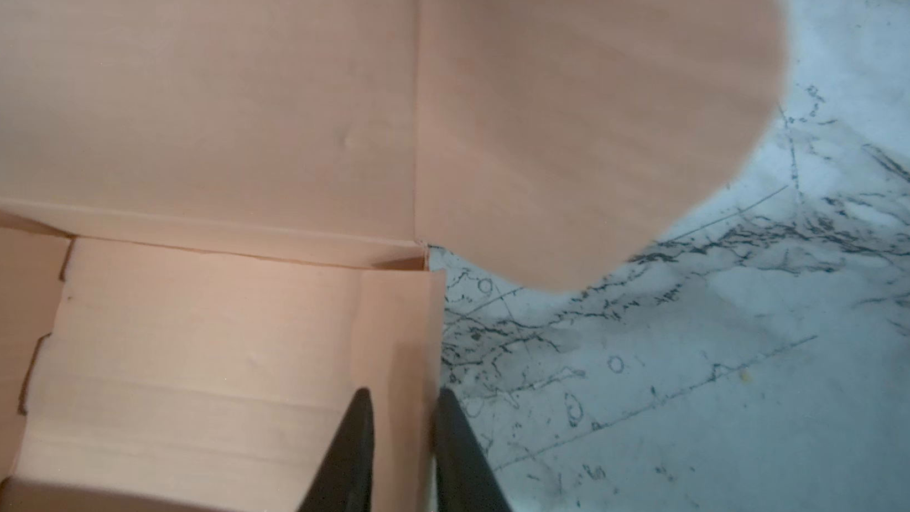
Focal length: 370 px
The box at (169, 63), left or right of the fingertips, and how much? left 3.6 cm
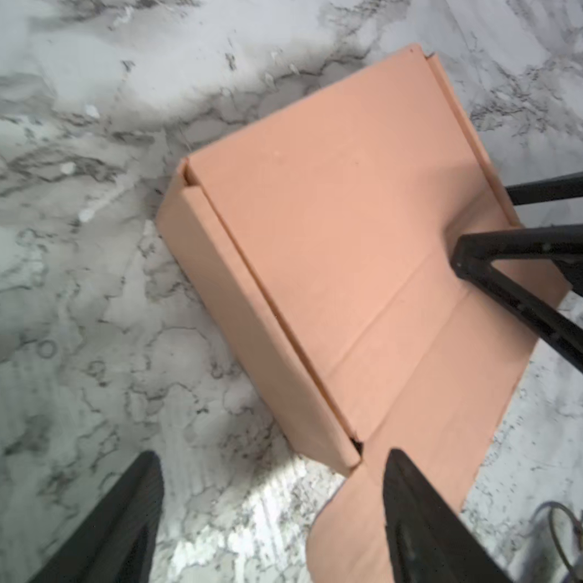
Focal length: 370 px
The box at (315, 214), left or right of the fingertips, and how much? right 1.6 cm
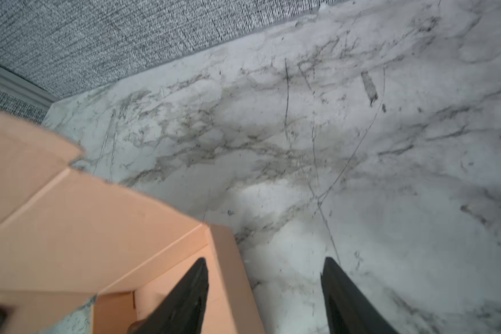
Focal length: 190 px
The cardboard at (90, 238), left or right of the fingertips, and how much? left 12.6 cm
